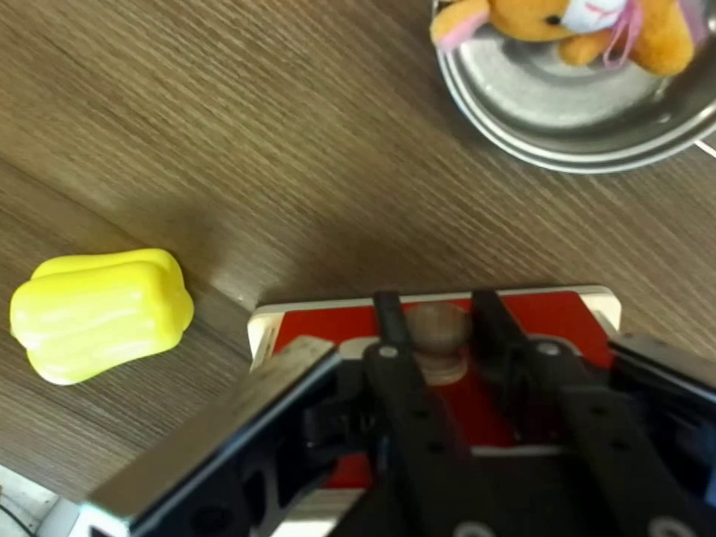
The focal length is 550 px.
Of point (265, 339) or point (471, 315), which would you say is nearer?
point (471, 315)

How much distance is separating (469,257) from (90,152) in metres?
0.157

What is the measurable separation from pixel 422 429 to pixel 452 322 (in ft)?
0.264

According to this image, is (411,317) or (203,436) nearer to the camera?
(203,436)

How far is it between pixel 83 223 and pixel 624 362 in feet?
0.686

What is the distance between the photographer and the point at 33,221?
0.758ft

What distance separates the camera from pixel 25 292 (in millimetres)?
199

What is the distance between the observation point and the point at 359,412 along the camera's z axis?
0.394 ft

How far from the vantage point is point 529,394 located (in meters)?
0.117

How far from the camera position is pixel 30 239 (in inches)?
9.25

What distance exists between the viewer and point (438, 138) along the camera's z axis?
20.3 centimetres

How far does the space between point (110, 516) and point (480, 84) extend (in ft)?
0.553

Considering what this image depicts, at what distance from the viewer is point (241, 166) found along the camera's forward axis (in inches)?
8.42

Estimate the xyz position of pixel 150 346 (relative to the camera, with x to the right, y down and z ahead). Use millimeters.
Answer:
(-80, 30, 209)

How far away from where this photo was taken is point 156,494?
0.083 meters

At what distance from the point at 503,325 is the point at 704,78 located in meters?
0.111

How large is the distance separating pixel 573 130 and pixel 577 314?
66 millimetres

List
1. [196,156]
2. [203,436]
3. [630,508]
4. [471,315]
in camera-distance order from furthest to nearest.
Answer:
[196,156]
[471,315]
[203,436]
[630,508]

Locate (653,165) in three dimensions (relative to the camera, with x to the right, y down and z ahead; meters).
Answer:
(0.108, -0.038, 0.201)

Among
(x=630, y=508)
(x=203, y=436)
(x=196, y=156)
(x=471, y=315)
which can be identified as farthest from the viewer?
(x=196, y=156)

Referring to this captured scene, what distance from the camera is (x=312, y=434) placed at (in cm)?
11.7

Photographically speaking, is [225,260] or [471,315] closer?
[471,315]

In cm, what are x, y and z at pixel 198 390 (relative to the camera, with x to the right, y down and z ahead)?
(-7.7, 5.9, 26.4)
